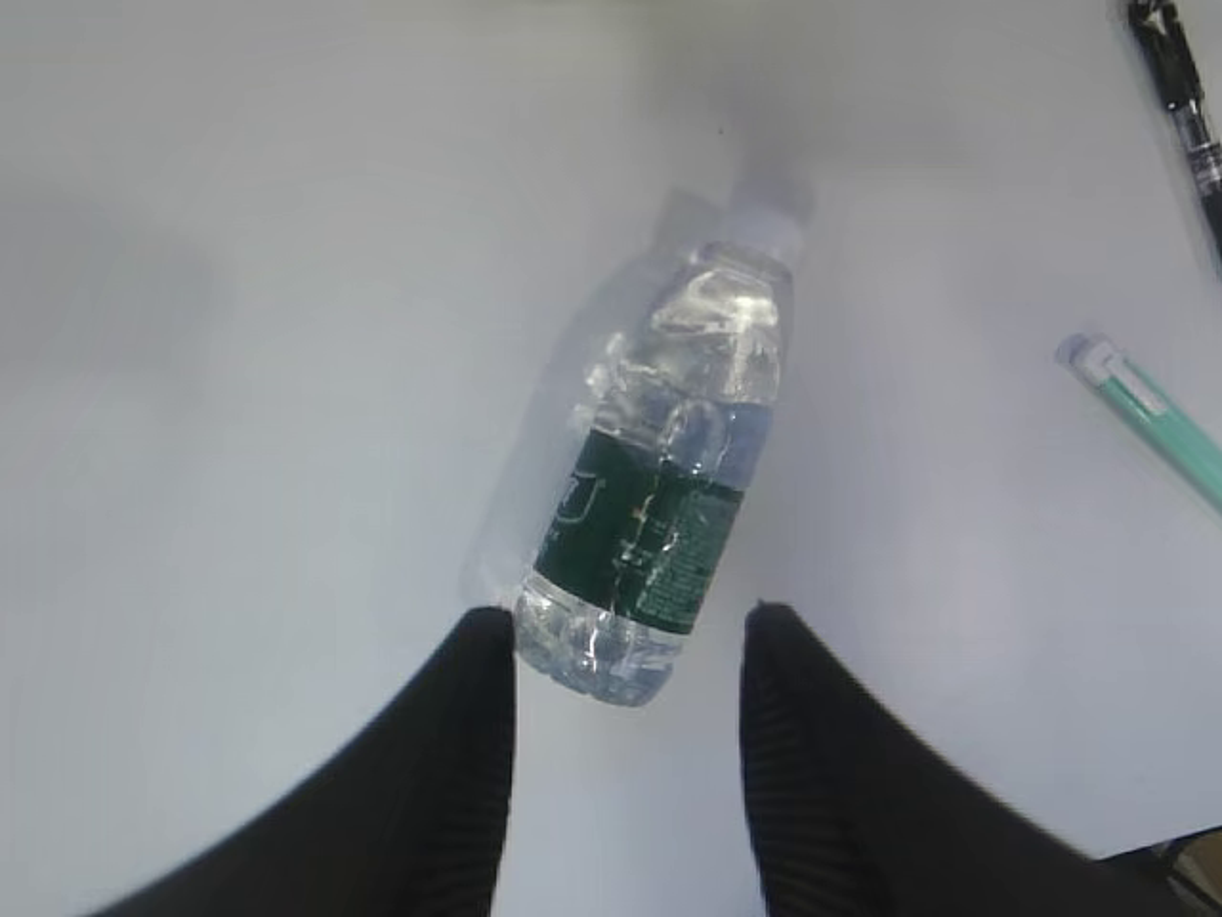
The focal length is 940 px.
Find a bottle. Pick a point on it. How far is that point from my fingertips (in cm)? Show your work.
Where the fingertips would meet: at (629, 674), depth ≈ 12.0 cm
Bottle: at (613, 591), depth ≈ 30.4 cm
Ahead = object depth - fingertip depth = 30.4 - 12.0 = 18.4 cm
Right of the fingertips ≈ -0.2 cm
Down from the fingertips ≈ 2.2 cm
Total distance = √(ahead² + right² + down²) = √(18.4² + (-0.2)² + 2.2²) = 18.5 cm
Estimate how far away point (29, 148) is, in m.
0.34
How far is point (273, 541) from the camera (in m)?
0.35
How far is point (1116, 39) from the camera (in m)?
0.37
